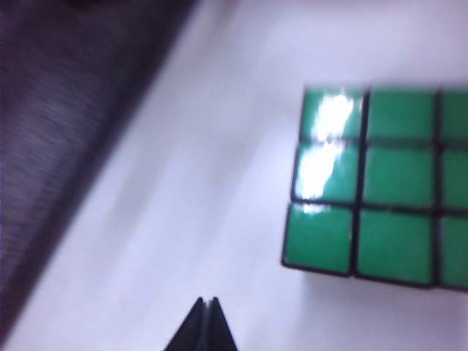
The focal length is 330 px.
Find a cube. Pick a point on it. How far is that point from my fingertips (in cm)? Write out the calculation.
Where the fingertips would meet: pixel (207, 303), depth ~ 9.6 cm
Cube: pixel (395, 244), depth ~ 9.0 cm
Ahead = object depth - fingertip depth = 9.0 - 9.6 = -0.6 cm
Right of the fingertips ~ 5.1 cm
Down from the fingertips ~ -1.8 cm
Straight-line distance = sqrt(ahead**2 + right**2 + down**2) = sqrt((-0.6)**2 + 5.1**2 + (-1.8)**2) = 5.4 cm
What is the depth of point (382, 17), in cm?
18.1
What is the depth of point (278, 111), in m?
0.18
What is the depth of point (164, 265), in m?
0.17
